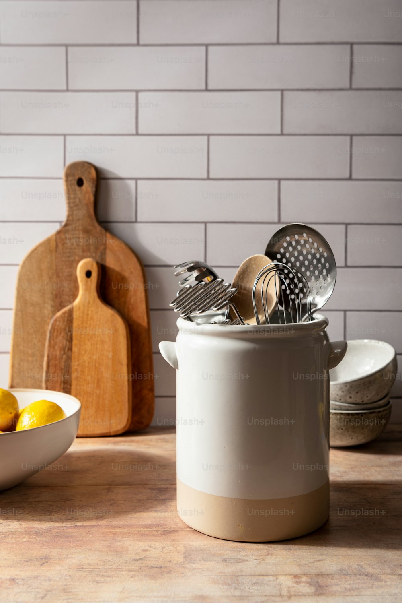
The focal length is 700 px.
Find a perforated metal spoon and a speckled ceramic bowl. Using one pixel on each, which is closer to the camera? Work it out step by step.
Perforated metal spoon: at (306, 260), depth ≈ 90.1 cm
Speckled ceramic bowl: at (364, 372), depth ≈ 109.1 cm
Comparison: 90.1 < 109.1
Closer to the camera: perforated metal spoon
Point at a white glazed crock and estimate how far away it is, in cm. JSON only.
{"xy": [253, 427], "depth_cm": 75.2}
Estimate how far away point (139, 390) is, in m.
1.127
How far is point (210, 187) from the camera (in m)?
1.126
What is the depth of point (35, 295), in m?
1.123
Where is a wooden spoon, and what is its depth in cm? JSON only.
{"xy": [248, 286], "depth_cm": 87.7}
